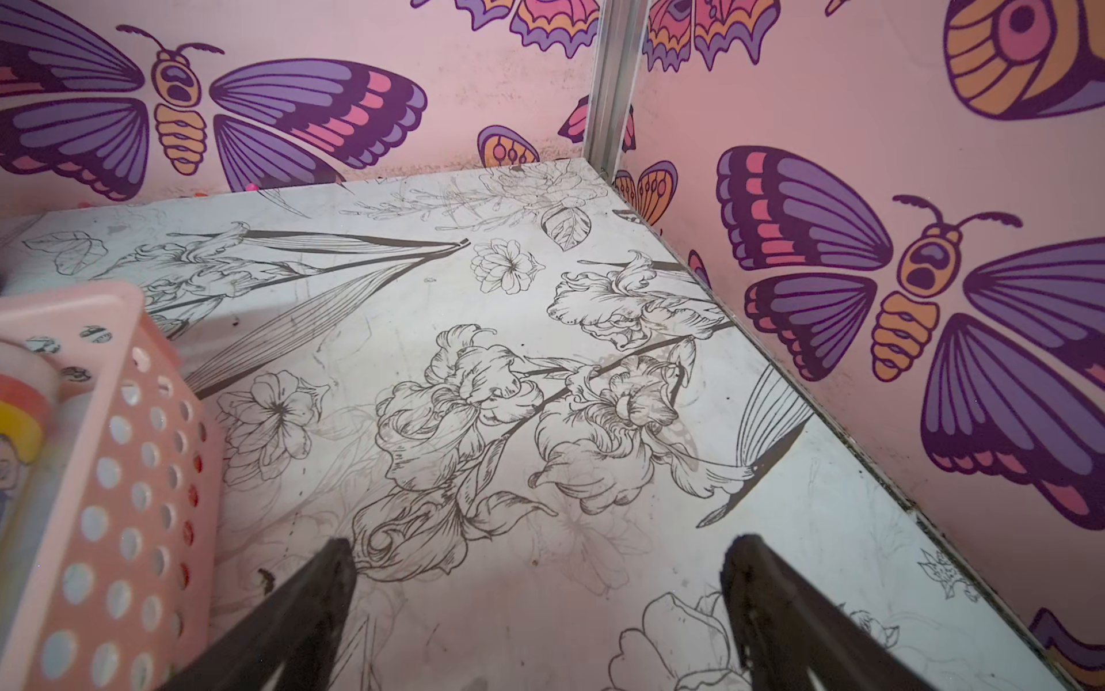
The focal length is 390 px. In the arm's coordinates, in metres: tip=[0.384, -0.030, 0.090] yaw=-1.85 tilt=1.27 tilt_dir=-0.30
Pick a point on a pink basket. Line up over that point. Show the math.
Pink basket: at (144, 473)
Where the gripper would land: (529, 638)
Offset right in the image ≈ -0.131 m
Offset up in the image ≈ 0.029 m
Image right, in the arm's axes = (cos(yaw), sin(yaw)) = (cos(-1.85), sin(-1.85)) = (-0.276, -0.961)
Image up, in the arm's axes = (-sin(yaw), cos(yaw)) = (0.961, -0.276)
Move = offset right * image right + offset up * image up = -0.131 * (-0.276, -0.961) + 0.029 * (0.961, -0.276) = (0.064, 0.118) m
Target = tip + move = (0.384, -0.030) + (0.064, 0.118) = (0.448, 0.088) m
Length of the move = sqrt(0.064^2 + 0.118^2) = 0.134 m
Lined up before moving (within 0.02 m)? 0.134 >= 0.02, so no
